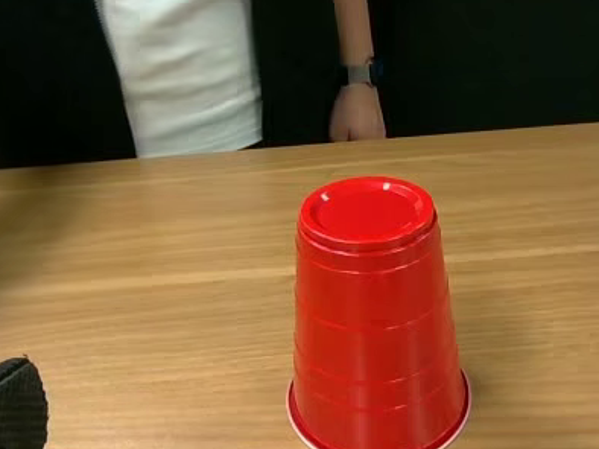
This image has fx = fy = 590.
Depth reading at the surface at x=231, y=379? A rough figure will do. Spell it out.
Three hundred forty-three millimetres
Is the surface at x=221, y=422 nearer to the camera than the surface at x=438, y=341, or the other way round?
The surface at x=438, y=341
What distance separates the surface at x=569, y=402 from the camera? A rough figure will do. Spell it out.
Two hundred ninety-eight millimetres
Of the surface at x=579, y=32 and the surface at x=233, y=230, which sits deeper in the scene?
The surface at x=579, y=32
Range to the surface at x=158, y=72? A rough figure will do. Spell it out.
Six hundred twenty millimetres
